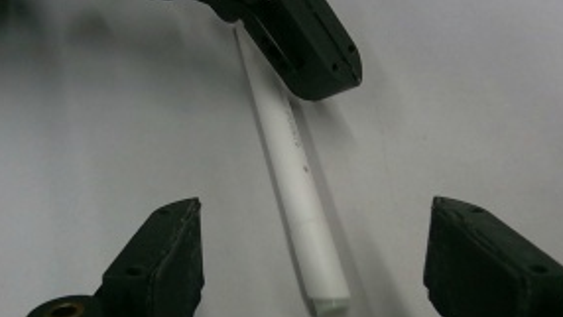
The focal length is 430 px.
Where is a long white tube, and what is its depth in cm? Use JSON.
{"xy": [315, 253], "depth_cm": 14.0}
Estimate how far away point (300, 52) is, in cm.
14.5
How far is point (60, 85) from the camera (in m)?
0.193
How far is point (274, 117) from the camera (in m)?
0.169
